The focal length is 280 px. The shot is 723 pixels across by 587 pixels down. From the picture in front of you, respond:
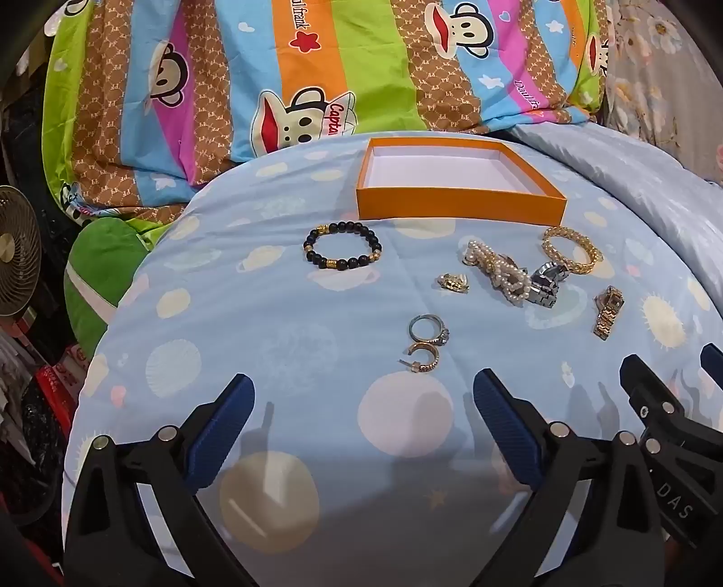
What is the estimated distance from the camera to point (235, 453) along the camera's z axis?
0.382 feet

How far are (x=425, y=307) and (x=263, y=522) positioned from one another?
0.156 m

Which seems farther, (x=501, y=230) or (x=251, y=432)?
(x=501, y=230)

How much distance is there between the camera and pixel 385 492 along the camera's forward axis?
0.332 ft

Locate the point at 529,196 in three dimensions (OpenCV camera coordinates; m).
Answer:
(0.157, -0.091, 0.214)

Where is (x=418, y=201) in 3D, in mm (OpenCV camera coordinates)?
(51, -82, 236)

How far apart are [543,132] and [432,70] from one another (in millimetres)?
281

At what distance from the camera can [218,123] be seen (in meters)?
0.464

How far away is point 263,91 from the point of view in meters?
0.410

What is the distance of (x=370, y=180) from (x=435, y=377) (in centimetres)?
26.3

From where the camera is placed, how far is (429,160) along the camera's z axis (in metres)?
0.366

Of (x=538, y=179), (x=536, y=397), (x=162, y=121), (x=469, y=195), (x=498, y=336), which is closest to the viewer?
(x=536, y=397)

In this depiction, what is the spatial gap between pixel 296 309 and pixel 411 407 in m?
0.099

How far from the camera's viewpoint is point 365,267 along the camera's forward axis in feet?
0.678

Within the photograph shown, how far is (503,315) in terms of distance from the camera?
0.163 m

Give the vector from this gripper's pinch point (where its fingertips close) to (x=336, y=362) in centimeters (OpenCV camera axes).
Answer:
(-1.4, 0.4, 2.2)

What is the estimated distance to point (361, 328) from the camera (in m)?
0.168

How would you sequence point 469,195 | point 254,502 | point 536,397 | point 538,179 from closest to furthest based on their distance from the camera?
point 254,502
point 536,397
point 469,195
point 538,179

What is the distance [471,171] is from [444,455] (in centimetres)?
34.8

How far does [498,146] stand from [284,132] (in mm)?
386

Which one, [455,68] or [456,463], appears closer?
[456,463]

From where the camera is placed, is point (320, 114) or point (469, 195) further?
point (320, 114)

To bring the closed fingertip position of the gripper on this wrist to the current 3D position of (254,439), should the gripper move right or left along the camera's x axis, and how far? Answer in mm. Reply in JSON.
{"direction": "left", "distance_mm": 55}

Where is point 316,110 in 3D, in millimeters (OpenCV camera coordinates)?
(-88, -364, 463)

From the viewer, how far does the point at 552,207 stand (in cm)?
21.7

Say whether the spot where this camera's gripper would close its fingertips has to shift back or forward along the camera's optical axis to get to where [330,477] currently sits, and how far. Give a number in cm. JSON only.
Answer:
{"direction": "back", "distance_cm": 2.3}

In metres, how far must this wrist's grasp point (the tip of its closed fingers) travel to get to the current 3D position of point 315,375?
0.032
